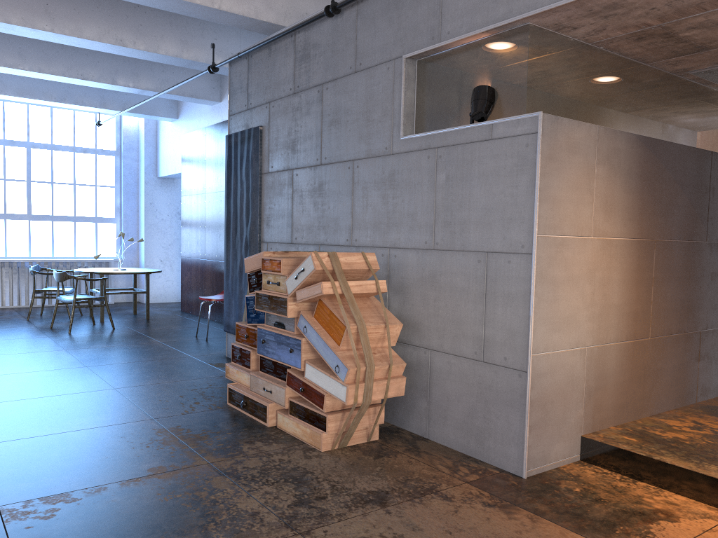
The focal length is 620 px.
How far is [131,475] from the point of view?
358 cm

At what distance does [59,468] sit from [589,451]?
3.23m

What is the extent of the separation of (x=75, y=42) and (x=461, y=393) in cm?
584

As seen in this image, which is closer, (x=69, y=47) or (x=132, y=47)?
(x=132, y=47)

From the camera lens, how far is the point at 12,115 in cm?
1116

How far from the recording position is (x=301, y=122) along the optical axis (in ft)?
18.6

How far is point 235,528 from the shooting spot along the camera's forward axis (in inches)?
117

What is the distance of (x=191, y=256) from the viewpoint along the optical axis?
10776mm

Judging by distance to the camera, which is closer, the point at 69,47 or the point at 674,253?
the point at 674,253

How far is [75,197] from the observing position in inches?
467

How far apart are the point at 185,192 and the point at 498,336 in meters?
8.51

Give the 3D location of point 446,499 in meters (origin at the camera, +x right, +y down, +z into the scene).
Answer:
(0.33, 1.17, 3.35)

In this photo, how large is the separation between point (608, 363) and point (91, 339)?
6581mm

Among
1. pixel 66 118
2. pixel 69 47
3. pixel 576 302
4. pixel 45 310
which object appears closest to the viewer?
pixel 576 302

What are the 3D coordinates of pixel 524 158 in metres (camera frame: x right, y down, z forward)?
(0.81, -0.73, 3.64)

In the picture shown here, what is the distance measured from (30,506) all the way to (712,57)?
16.5 ft

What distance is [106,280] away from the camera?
40.1 ft

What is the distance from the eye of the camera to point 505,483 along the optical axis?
11.8ft

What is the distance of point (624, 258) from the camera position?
13.7 ft

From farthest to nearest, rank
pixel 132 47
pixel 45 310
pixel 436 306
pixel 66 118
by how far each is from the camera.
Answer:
pixel 66 118, pixel 45 310, pixel 132 47, pixel 436 306

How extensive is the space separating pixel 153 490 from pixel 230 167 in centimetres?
426

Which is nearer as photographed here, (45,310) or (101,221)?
(45,310)

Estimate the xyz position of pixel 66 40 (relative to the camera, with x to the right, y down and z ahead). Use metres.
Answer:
(-3.46, -2.64, 6.75)
